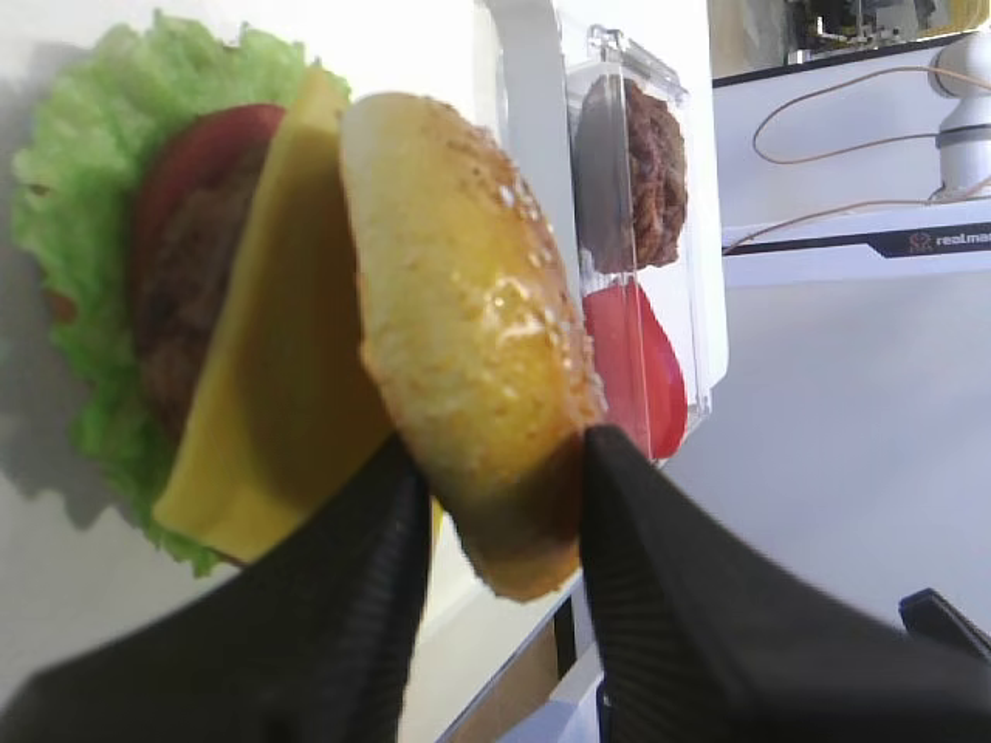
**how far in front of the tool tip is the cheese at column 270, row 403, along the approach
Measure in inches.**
0.2

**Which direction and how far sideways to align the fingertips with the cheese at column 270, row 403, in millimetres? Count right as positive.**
-37

